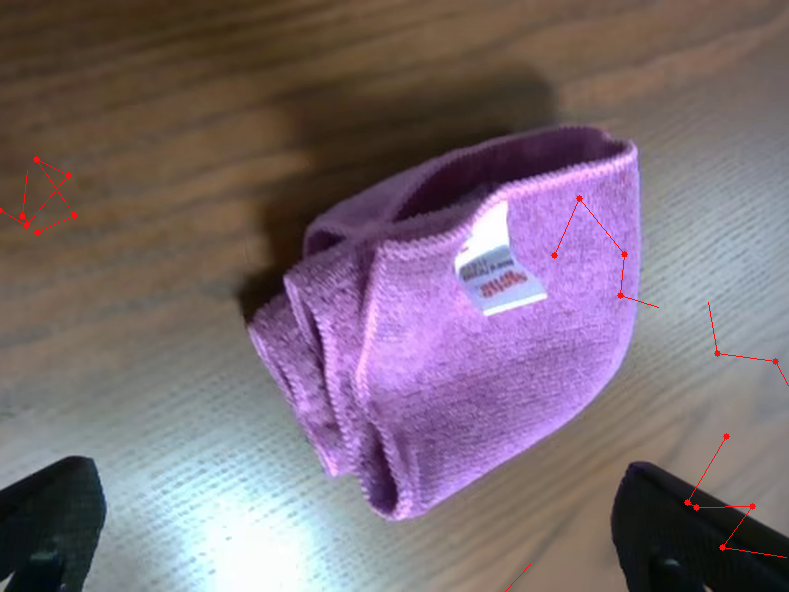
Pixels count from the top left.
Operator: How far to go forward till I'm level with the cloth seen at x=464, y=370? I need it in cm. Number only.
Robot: 9.1
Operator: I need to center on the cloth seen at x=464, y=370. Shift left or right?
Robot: right
